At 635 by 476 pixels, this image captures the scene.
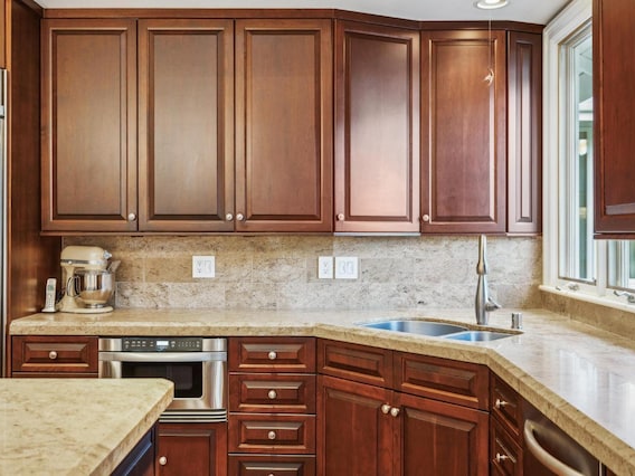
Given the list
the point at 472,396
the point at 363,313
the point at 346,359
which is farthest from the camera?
the point at 363,313

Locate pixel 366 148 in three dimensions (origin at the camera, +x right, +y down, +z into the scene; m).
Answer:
(0.24, -0.44, 2.84)

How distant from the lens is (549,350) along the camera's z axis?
6.43ft

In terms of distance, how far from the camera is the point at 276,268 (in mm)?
3154

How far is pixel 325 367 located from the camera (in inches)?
100

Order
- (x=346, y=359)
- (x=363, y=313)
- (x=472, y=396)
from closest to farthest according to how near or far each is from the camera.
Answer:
(x=472, y=396) → (x=346, y=359) → (x=363, y=313)

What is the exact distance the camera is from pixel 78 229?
287cm

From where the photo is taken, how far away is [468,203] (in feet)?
9.44

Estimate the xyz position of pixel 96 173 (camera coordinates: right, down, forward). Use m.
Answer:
(-1.07, -0.31, 2.87)

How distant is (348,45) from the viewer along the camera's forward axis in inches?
112

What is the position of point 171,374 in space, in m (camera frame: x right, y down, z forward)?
(-0.64, 0.61, 2.61)

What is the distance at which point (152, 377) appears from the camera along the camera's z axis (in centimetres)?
261

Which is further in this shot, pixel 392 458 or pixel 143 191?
pixel 143 191

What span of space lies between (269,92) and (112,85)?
765 millimetres

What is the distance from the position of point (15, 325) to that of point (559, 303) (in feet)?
8.29

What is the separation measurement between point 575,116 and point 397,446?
1738 mm

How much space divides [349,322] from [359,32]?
139 cm

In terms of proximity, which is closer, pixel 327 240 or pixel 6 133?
pixel 6 133

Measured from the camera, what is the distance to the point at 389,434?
233 cm

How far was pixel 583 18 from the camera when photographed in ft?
8.45

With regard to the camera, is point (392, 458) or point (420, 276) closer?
point (392, 458)

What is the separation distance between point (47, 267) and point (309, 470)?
64.6 inches

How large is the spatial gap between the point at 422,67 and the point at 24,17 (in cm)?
188
